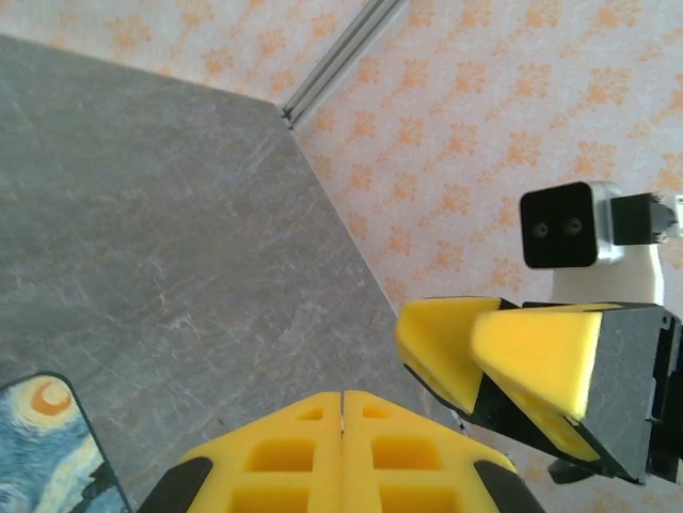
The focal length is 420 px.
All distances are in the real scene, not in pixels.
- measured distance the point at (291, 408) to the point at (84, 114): 51 centimeters
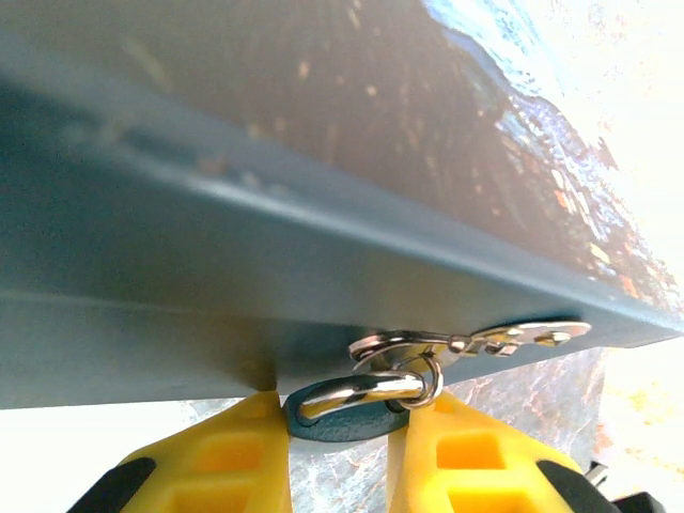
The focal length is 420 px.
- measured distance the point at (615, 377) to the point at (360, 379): 63 centimeters
